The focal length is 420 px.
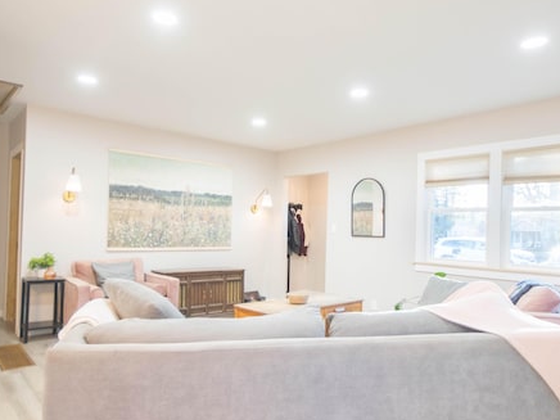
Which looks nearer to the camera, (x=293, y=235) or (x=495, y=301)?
(x=495, y=301)

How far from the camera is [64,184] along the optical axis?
5.11m

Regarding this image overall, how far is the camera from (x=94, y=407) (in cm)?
150

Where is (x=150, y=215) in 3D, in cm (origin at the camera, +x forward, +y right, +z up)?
(572, -166, -8)

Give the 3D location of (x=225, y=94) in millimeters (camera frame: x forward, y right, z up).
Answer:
(4200, -509, 1108)

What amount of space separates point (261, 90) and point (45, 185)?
2731 millimetres

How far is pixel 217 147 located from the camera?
6.41 metres

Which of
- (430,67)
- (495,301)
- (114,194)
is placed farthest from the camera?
(114,194)

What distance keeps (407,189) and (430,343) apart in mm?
3642

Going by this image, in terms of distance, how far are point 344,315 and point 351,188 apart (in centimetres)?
404

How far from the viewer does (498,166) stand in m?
4.18

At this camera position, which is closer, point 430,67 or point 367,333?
point 367,333

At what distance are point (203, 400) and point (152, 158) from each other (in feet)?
15.4

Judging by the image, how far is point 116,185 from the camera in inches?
215

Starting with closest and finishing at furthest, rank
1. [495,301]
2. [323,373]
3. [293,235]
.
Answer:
[323,373] → [495,301] → [293,235]

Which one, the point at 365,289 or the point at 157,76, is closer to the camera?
the point at 157,76

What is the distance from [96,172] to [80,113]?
0.69m

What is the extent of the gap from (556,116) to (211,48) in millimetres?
3157

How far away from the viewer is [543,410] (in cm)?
166

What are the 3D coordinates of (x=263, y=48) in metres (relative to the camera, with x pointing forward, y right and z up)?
(3.09, -0.10, 1.15)

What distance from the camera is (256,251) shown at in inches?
266

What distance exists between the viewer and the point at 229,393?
1516mm

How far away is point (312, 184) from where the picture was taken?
7.59 metres
